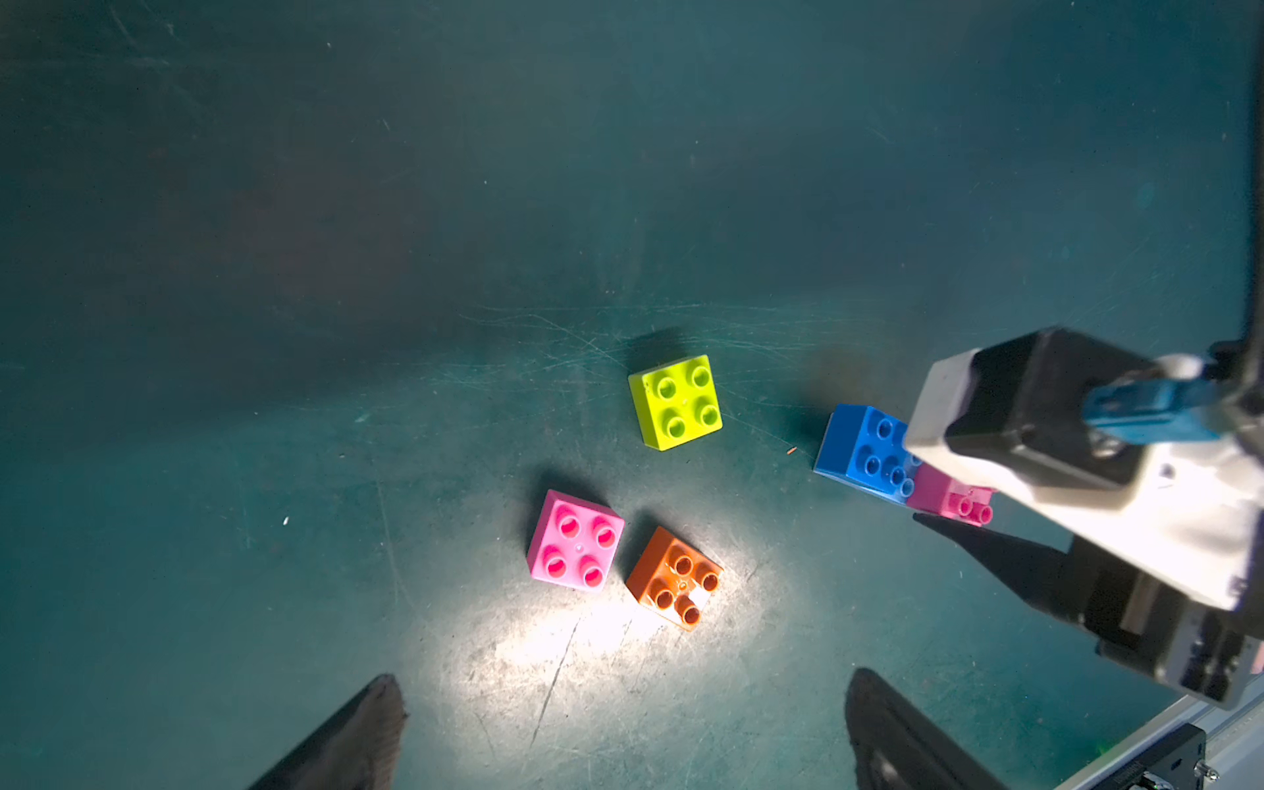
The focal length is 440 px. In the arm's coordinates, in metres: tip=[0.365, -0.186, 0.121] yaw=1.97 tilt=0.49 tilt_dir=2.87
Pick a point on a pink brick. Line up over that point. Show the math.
Pink brick: pixel (577, 540)
Going straight down, the gripper lands at: (559, 522)
Error right in the image ≈ 0.007 m
Error up in the image ≈ -0.008 m
Image right, in the arm's axes = (cos(yaw), sin(yaw)) = (cos(1.97), sin(1.97)) = (-0.389, 0.921)
Image up, in the arm's axes = (-sin(yaw), cos(yaw)) = (-0.921, -0.389)
Move = error right * image right + error up * image up = 0.007 * (-0.389, 0.921) + (-0.008) * (-0.921, -0.389) = (0.005, 0.010) m
Goal = tip + move = (0.365, -0.186) + (0.005, 0.010) = (0.370, -0.176) m
Distance to move = sqrt(0.005^2 + 0.010^2) = 0.011 m
Lined up before the move (within 0.02 m)? 0.011 < 0.02, so yes
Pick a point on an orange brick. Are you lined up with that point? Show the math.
Orange brick: pixel (673, 577)
Going straight down, the gripper lands at: (559, 522)
Error right in the image ≈ 0.050 m
Error up in the image ≈ -0.029 m
Image right, in the arm's axes = (cos(yaw), sin(yaw)) = (cos(1.97), sin(1.97)) = (-0.389, 0.921)
Image up, in the arm's axes = (-sin(yaw), cos(yaw)) = (-0.921, -0.389)
Move = error right * image right + error up * image up = 0.050 * (-0.389, 0.921) + (-0.029) * (-0.921, -0.389) = (0.007, 0.057) m
Goal = tip + move = (0.365, -0.186) + (0.007, 0.057) = (0.372, -0.129) m
Distance to move = sqrt(0.007^2 + 0.057^2) = 0.057 m
Lined up (within 0.02 m)? 0.057 >= 0.02, so no
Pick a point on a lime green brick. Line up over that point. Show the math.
Lime green brick: pixel (675, 401)
Going straight down, the gripper lands at: (559, 522)
Error right in the image ≈ 0.049 m
Error up in the image ≈ 0.044 m
Image right, in the arm's axes = (cos(yaw), sin(yaw)) = (cos(1.97), sin(1.97)) = (-0.389, 0.921)
Image up, in the arm's axes = (-sin(yaw), cos(yaw)) = (-0.921, -0.389)
Move = error right * image right + error up * image up = 0.049 * (-0.389, 0.921) + 0.044 * (-0.921, -0.389) = (-0.060, 0.028) m
Goal = tip + move = (0.365, -0.186) + (-0.060, 0.028) = (0.305, -0.158) m
Distance to move = sqrt((-0.060)^2 + 0.028^2) = 0.066 m
Lined up before the move (within 0.02 m)? 0.066 >= 0.02, so no
